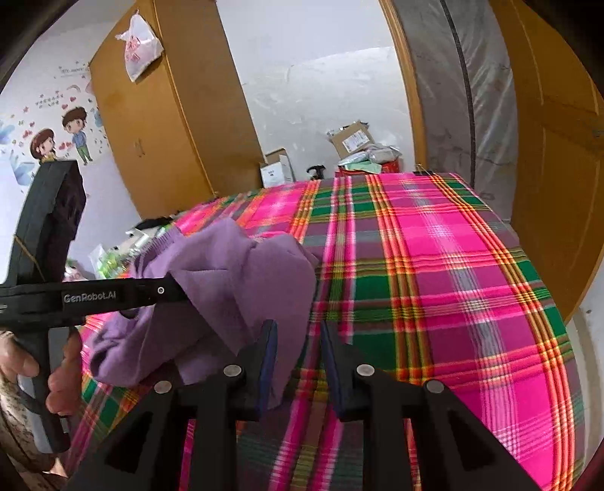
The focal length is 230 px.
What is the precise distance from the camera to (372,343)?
7.18 inches

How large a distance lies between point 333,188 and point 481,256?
1.123 ft

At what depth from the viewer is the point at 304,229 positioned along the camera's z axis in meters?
0.37

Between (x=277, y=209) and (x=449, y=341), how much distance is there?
1.284 feet

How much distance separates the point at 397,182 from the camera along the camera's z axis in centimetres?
44.1

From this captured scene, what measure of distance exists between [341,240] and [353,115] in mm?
1133

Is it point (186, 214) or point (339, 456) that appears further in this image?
point (186, 214)

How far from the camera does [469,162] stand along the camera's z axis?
1.16 meters

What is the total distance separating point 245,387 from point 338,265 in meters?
0.22

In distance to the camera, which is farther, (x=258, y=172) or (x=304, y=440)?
(x=258, y=172)

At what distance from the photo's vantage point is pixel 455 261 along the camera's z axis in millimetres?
226

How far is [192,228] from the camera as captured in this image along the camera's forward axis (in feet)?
1.71

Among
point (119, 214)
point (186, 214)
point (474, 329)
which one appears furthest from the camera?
point (119, 214)

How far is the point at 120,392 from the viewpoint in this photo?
0.18m

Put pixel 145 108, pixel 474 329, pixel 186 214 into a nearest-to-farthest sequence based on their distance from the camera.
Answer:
pixel 474 329 → pixel 186 214 → pixel 145 108

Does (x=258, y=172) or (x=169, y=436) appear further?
(x=258, y=172)

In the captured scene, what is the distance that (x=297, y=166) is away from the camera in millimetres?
1404

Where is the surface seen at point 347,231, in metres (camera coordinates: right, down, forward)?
(0.069, -0.048, 0.331)

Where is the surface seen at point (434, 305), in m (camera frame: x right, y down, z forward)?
(0.128, 0.039, 0.192)

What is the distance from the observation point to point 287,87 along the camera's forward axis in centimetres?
107.0

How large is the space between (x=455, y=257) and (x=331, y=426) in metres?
0.23

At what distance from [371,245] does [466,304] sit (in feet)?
0.47

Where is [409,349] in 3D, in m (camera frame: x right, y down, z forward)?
(0.090, 0.069, 0.166)
